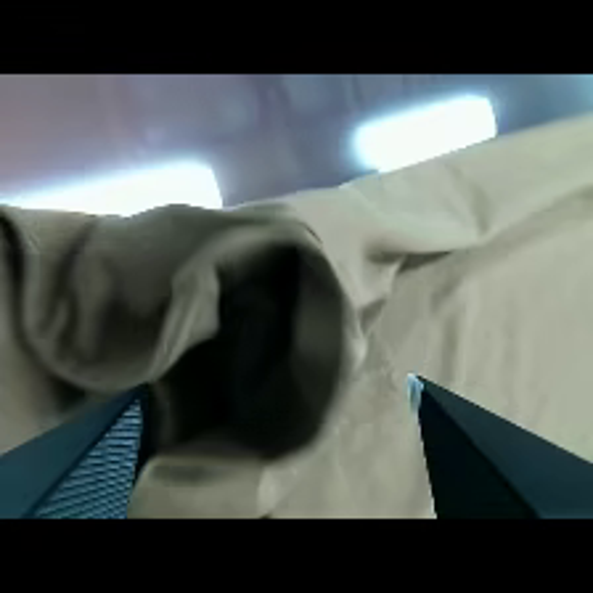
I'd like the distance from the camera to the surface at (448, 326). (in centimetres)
37.7 centimetres
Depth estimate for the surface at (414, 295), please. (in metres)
0.366 metres
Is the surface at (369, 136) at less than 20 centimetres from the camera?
no
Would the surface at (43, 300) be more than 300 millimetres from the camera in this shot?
no
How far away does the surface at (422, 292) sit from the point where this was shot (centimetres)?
36.9 centimetres
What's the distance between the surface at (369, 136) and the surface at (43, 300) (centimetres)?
20.0 centimetres
